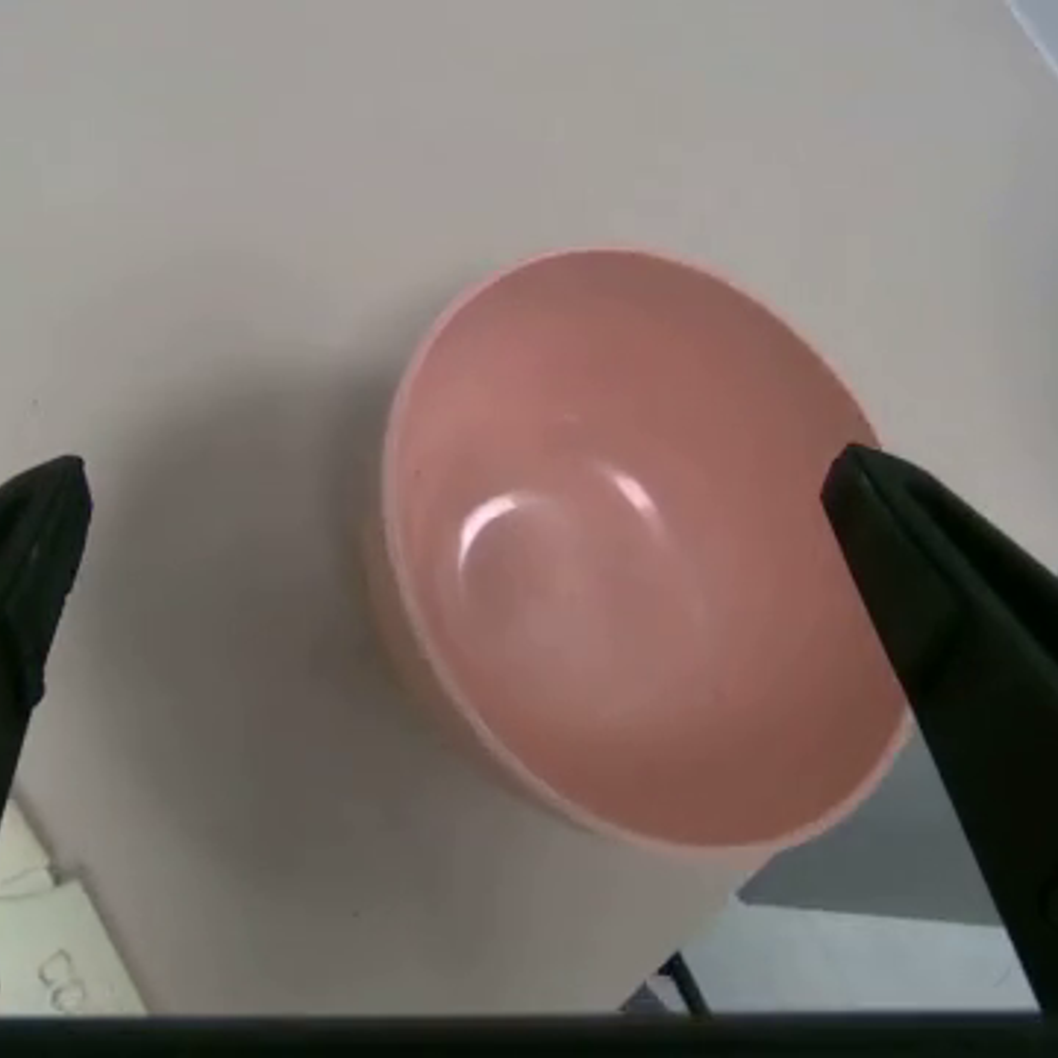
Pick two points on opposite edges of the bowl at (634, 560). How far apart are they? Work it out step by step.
Physical span ≈ 15.0 cm
Edge pixels: (596, 251), (670, 849)
Apparent span = √((670 - 596)² + (849 - 251)²) = 603 px
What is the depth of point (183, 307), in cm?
29.0
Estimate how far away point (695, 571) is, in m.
0.293
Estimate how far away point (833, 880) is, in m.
0.890
